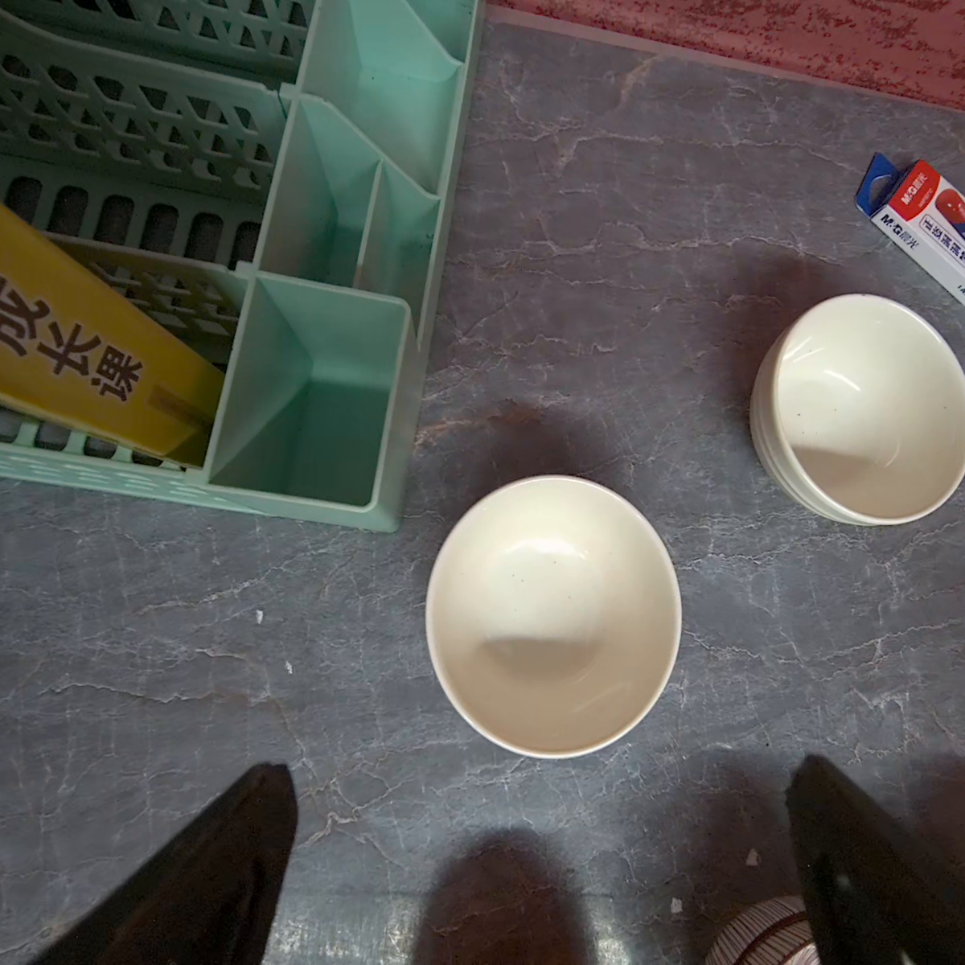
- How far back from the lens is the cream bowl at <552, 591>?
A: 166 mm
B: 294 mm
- B
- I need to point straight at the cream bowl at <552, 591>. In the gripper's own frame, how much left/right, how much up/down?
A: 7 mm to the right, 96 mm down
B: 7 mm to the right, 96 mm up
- A
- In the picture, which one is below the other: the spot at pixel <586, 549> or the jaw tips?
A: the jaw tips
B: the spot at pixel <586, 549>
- A
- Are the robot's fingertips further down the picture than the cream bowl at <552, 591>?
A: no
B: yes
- B
